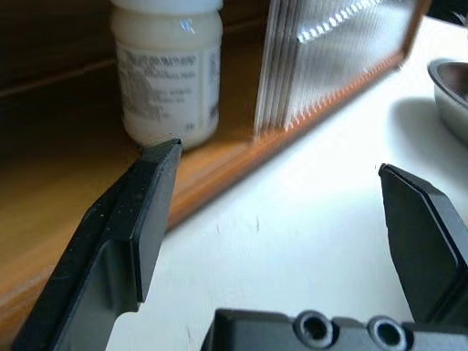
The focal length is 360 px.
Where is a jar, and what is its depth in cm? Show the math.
Pixel: (166, 25)
Edge pixels: (117, 53), (219, 53)
Size in pixels = 219 - 117 = 102 px
True size ≈ 5.5 cm
Depth = focal length · true size / size in pixels = 360 · 5.5 / 102 = 19.4 cm
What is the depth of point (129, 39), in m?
0.18
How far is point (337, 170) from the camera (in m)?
0.26
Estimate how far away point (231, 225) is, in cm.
20.9
